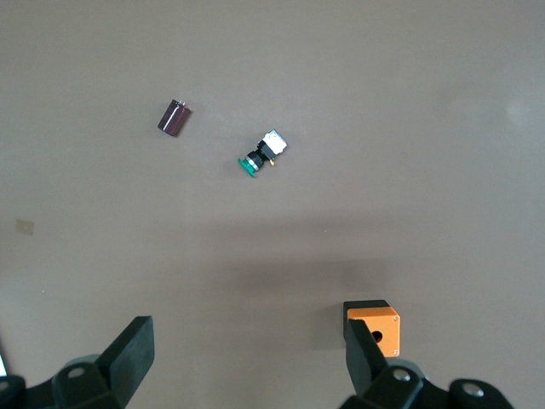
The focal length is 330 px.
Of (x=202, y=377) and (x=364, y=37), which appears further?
(x=202, y=377)

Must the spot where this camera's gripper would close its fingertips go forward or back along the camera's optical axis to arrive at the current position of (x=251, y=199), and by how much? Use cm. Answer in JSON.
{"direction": "forward", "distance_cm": 39.0}

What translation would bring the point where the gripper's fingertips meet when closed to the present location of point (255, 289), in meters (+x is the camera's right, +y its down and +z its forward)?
(-0.023, 0.085, 0.409)

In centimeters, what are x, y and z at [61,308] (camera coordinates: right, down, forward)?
(-37.3, 17.9, 57.1)

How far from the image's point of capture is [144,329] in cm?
13.9

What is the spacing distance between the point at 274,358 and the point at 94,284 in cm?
34.3

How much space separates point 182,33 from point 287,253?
0.395 meters

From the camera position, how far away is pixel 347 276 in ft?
1.880

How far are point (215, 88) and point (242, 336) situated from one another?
427 mm

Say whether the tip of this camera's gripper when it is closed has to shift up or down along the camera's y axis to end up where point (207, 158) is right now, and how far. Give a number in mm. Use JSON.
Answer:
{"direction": "up", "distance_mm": 137}

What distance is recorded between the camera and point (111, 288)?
56.8 centimetres

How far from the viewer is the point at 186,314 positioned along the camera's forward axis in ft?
1.891

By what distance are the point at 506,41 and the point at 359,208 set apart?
0.357m

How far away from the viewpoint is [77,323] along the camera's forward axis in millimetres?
575

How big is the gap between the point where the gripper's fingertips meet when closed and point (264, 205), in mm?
396

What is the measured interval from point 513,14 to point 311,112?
35.7 centimetres

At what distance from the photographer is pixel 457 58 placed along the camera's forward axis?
53.1 centimetres

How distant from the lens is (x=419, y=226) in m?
0.564

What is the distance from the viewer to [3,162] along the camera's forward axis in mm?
538

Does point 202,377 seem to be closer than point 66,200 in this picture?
No

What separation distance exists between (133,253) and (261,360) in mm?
295

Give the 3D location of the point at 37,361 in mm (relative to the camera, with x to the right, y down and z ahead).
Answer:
(-424, 278, 582)

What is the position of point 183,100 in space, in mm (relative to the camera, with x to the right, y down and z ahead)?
(-148, -170, 532)

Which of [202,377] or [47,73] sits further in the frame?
[202,377]

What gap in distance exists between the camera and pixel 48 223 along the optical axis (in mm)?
552
